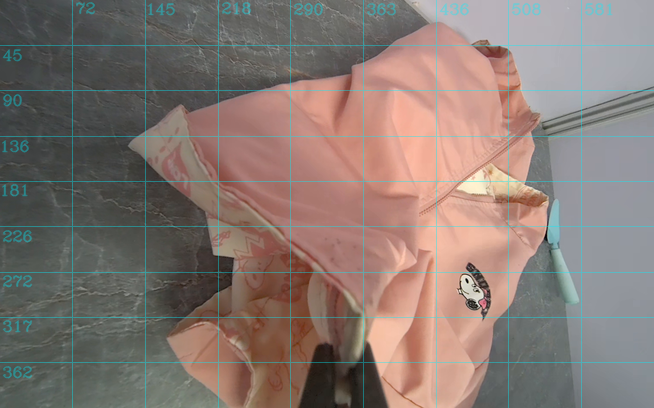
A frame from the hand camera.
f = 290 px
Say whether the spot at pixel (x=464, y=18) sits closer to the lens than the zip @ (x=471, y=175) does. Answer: No
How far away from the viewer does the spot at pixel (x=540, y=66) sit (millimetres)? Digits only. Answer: 552
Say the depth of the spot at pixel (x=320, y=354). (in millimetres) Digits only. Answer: 80
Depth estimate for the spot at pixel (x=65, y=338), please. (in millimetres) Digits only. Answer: 168
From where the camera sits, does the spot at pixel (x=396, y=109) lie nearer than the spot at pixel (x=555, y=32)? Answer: Yes
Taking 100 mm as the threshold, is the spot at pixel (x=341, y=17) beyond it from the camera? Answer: Yes
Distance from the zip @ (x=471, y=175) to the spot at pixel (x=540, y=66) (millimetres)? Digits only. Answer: 406
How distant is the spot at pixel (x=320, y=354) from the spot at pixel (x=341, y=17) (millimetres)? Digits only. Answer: 346
